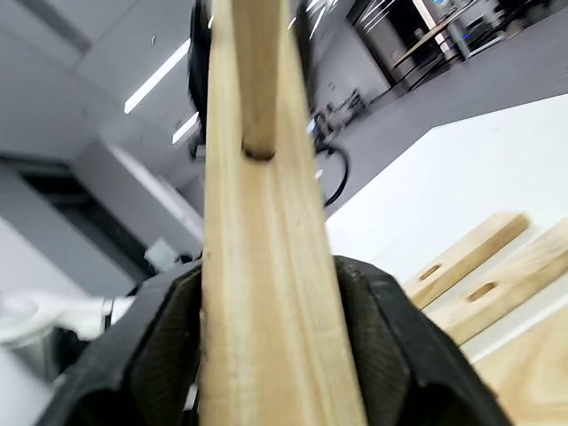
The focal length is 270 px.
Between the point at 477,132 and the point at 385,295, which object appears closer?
the point at 385,295

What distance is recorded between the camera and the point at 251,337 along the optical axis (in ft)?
0.238

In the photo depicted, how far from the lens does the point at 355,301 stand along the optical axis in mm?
75

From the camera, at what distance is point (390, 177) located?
72.1cm

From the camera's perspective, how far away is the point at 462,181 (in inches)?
17.99

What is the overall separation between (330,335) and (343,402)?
0.016 metres

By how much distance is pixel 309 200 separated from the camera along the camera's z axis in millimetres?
91

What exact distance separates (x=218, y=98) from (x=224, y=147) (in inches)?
1.02

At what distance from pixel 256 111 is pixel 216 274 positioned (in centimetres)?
5.2

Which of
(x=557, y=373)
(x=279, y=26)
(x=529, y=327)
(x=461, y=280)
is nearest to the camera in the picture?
(x=279, y=26)

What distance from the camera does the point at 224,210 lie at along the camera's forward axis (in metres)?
0.089

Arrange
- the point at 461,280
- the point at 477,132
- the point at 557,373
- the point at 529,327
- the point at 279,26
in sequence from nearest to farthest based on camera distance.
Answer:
1. the point at 279,26
2. the point at 557,373
3. the point at 529,327
4. the point at 461,280
5. the point at 477,132

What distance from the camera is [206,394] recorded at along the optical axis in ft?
0.223

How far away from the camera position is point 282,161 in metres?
0.096

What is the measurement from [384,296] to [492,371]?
0.654 feet

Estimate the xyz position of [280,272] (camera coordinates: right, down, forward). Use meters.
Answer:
(0.000, 0.011, 0.080)

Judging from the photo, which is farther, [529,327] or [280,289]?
[529,327]

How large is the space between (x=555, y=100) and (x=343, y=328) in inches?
24.14

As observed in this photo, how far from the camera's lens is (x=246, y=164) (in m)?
0.096

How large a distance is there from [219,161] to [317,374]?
0.075 meters

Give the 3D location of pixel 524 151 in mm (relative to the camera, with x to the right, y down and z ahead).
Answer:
(365, -129, 399)

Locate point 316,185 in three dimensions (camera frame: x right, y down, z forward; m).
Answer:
(0.013, -0.018, 0.093)

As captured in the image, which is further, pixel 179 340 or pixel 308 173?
pixel 308 173
